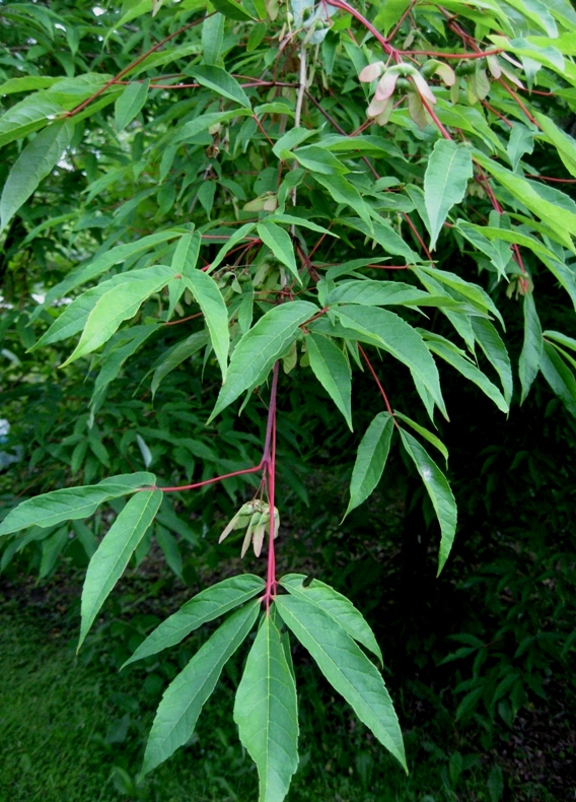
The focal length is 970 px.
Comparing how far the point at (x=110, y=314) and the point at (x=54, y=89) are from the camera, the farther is the point at (x=54, y=89).
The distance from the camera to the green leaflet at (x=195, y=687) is 18 in.
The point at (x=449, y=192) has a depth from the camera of 19 in.
